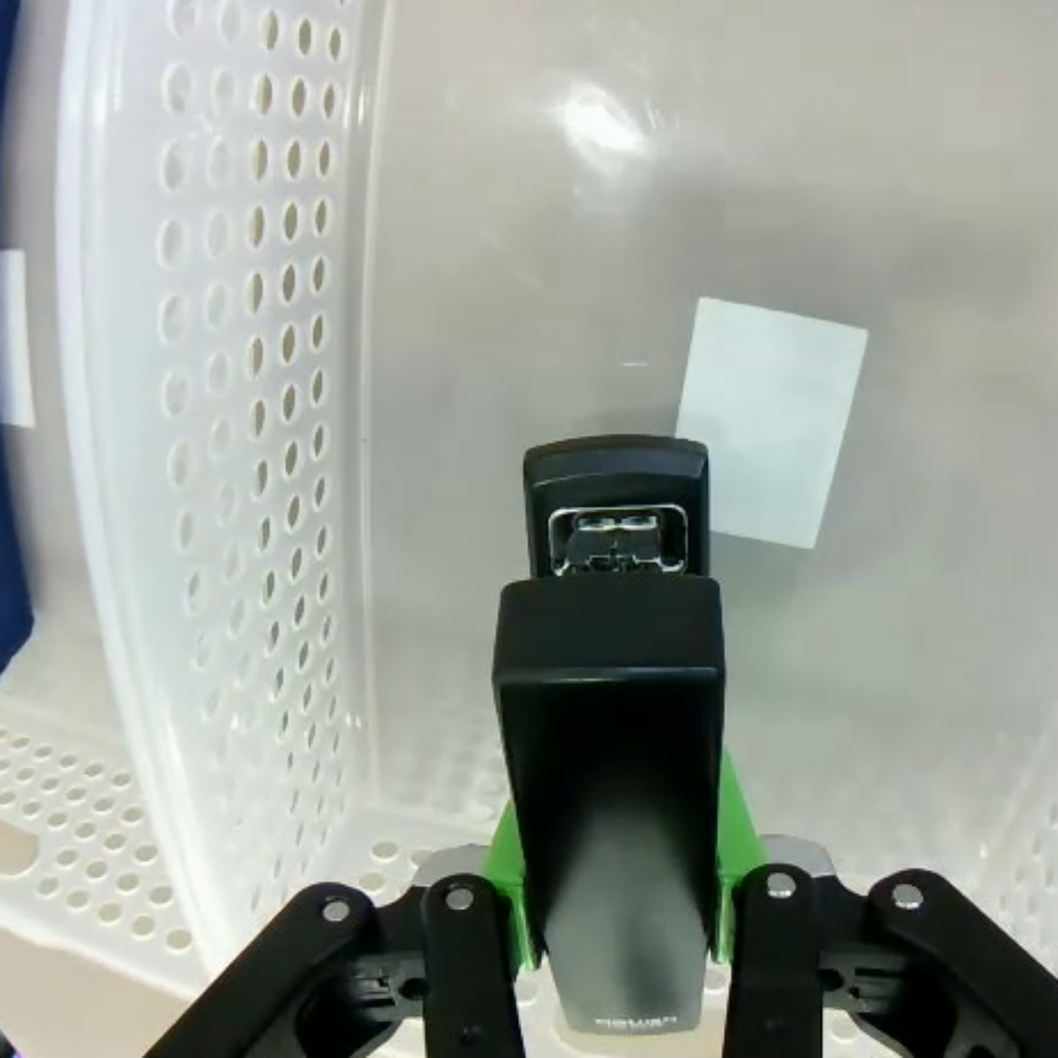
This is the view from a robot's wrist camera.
### How wide should I open the fingers to get around the flat white paper label seen at (775, 423)? No need to be exact.
Something like 3 centimetres.

### Tell me the distance from the camera to the flat white paper label seen at (775, 423). No need to be exact.
Estimated at 17 centimetres.

### If I'm looking through this camera, how far away is the stapler seen at (615, 755)? No need to be exact.
10 centimetres.

